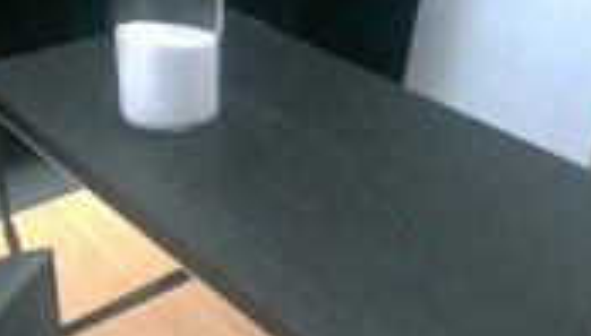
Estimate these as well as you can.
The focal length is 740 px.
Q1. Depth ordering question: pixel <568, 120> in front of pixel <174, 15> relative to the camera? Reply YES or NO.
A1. NO

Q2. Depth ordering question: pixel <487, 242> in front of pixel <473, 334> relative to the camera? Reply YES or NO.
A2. NO

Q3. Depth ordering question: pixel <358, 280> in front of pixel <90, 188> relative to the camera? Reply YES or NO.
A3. YES

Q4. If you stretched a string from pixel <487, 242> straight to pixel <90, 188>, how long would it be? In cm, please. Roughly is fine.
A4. 23 centimeters

